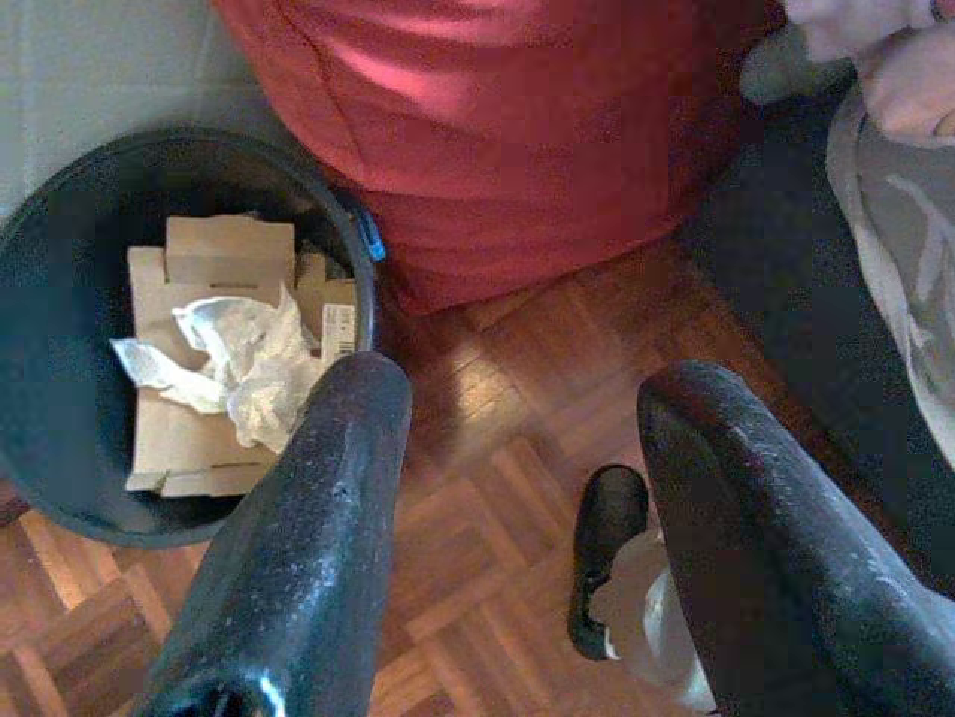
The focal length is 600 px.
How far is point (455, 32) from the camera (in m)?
0.32
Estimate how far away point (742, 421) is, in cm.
7.6
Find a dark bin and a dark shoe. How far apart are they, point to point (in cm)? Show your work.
Dark bin: pixel (91, 359), depth ≈ 51.9 cm
Dark shoe: pixel (606, 532), depth ≈ 61.7 cm
Gap across the image ≈ 50.0 cm
Depth gap = 61.7 - 51.9 = 9.8 cm
Distance = sqrt(gap across the image^2 + depth gap^2) = sqrt(50.0^2 + 9.8^2) = 51.0 cm
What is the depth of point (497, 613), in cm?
64.3
